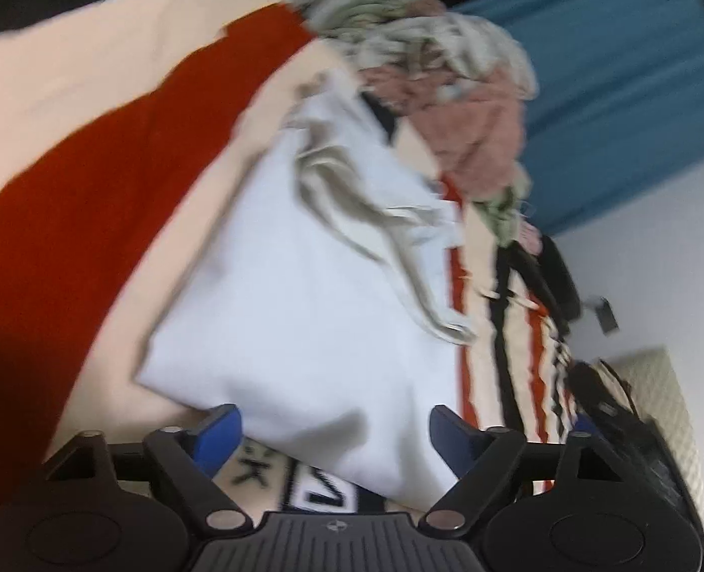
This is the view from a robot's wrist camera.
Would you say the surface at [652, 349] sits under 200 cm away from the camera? yes
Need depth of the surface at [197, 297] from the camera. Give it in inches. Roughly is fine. 6 in
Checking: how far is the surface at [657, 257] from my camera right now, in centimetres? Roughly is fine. 147 cm
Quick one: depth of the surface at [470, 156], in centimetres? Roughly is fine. 112 cm
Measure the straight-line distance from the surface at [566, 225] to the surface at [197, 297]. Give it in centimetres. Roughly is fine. 231 cm
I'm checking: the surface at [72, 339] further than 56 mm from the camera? yes
